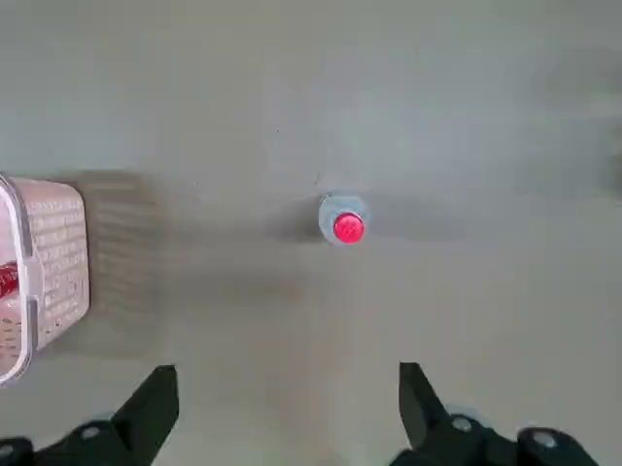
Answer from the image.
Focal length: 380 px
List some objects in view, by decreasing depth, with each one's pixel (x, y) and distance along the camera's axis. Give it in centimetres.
1. red can: [9, 278], 58.5 cm
2. pink plastic basket: [43, 223], 50.5 cm
3. clear plastic bottle: [344, 216], 39.0 cm

